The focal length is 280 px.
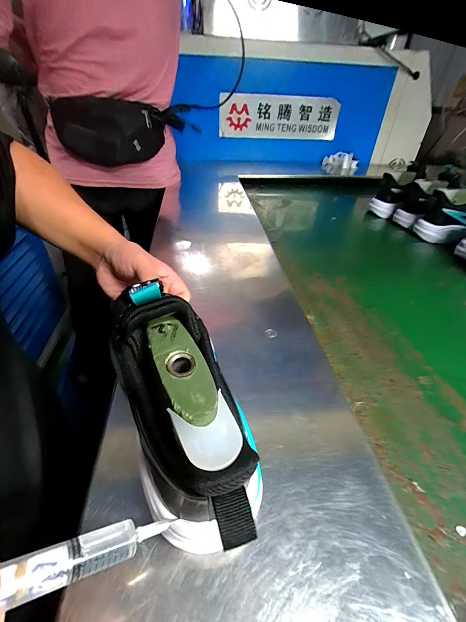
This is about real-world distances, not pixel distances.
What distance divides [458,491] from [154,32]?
0.888 meters

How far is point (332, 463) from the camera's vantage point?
0.779 ft

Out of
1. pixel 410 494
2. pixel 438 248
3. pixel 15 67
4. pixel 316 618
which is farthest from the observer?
pixel 15 67

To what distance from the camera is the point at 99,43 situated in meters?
0.587

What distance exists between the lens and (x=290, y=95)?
954 mm

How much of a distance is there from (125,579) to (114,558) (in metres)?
0.059

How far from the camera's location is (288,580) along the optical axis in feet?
0.590

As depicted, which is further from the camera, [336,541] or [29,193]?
[29,193]

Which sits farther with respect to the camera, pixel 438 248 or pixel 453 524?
pixel 438 248

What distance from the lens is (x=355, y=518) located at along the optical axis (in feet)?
0.681

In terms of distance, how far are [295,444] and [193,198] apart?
1029 mm

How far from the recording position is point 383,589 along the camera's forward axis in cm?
17.8

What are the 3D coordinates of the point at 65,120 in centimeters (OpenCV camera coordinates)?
(-39.4, -44.6, 66.3)

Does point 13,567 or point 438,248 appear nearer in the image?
point 13,567

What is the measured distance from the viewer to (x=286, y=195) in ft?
3.386

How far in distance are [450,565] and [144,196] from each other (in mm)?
917

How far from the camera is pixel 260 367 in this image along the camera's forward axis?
31.4cm

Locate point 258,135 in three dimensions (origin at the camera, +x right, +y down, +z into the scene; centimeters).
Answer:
(10.0, -68.8, 110.8)

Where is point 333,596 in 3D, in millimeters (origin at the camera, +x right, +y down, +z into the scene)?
(62, 176, 175)

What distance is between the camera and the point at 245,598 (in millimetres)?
173

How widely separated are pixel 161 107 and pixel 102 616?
912mm

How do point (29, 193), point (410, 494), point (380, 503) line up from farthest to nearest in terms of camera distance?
point (29, 193) > point (410, 494) > point (380, 503)

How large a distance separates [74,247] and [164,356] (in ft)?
0.885
